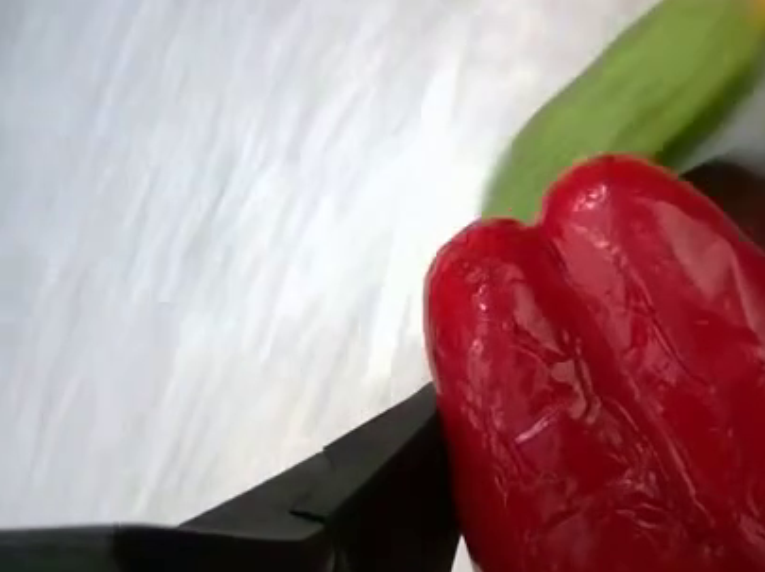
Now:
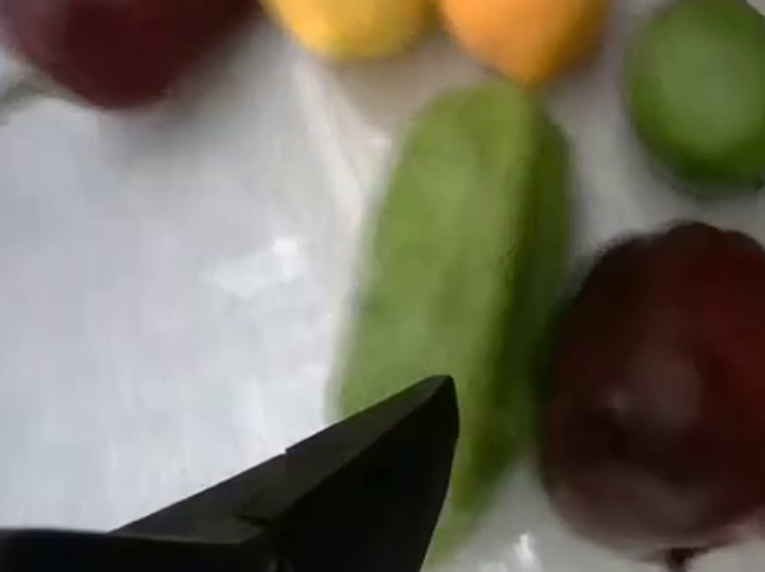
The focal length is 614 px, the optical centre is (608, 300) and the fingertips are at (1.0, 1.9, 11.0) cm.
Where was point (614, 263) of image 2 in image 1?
[717, 175]
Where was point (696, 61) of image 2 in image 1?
out of view
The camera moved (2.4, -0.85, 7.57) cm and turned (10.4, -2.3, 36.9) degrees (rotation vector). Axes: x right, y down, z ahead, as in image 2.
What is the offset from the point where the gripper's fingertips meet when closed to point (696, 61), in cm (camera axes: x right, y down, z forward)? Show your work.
Same point in image 1: out of view, so can't triangulate
Depth by eye: about 14.8 cm
Right of the camera = (x - centre x) * depth / focal length = (696 - 608) * 14.8 / 614 = 2.1 cm
Down from the camera = (y - centre y) * depth / focal length = (61 - 300) * 14.8 / 614 = -5.8 cm
Offset = (right, down, depth) - fingertips = (2.1, -5.8, 14.8) - (1.0, 1.9, 11.0) = (1.1, -7.7, 3.8) cm
Between the fingers? no
